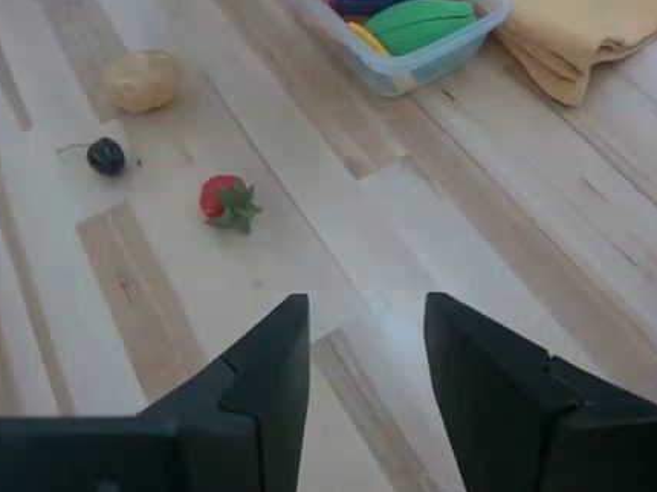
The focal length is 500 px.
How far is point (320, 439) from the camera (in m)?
0.262
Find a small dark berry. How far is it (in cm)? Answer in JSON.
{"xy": [107, 156], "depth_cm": 33.6}
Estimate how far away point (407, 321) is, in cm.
29.2
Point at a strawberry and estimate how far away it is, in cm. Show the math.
Pixel: (229, 208)
Edge pixels: (200, 195), (261, 209)
Apparent span = √((261 - 200)² + (209 - 195)²) = 63 px
Physical span ≈ 4.0 cm
Depth = focal length · physical span / apparent span = 500 · 4.0 / 63 = 31.7 cm
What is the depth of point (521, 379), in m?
0.066
